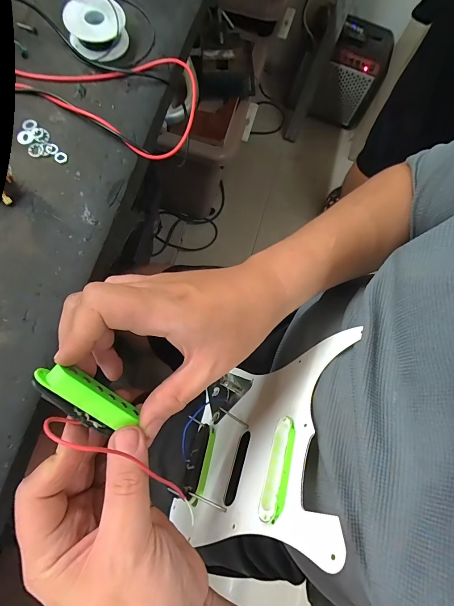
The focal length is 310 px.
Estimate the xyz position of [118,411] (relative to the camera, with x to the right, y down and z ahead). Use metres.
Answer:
(-0.070, 0.071, 0.194)

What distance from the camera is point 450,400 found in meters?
0.20

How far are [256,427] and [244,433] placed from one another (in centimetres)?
1.7

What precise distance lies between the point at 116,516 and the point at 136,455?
0.03m

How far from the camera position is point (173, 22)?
1.193 ft

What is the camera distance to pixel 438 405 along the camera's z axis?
207 millimetres

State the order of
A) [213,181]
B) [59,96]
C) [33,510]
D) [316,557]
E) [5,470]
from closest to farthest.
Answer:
[33,510] < [316,557] < [5,470] < [59,96] < [213,181]

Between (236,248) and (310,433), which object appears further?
(236,248)

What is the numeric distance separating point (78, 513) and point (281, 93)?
1.53 meters

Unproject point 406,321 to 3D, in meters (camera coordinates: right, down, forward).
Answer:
(0.137, 0.015, 0.238)

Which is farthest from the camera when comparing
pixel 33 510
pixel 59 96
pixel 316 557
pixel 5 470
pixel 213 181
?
pixel 213 181

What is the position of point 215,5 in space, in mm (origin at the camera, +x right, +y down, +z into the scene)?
(-31, -774, 823)

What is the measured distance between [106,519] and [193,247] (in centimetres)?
100.8

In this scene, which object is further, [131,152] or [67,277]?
[131,152]

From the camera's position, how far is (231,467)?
0.30 m

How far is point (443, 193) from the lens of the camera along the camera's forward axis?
0.28 metres

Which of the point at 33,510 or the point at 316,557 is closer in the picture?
the point at 33,510

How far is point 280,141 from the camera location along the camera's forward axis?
1.34 m

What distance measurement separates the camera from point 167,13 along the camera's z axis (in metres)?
0.36

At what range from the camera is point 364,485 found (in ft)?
0.71

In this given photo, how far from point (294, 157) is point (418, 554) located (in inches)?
56.42

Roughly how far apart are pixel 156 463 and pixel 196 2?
54.6cm

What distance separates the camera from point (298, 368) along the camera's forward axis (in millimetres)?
311
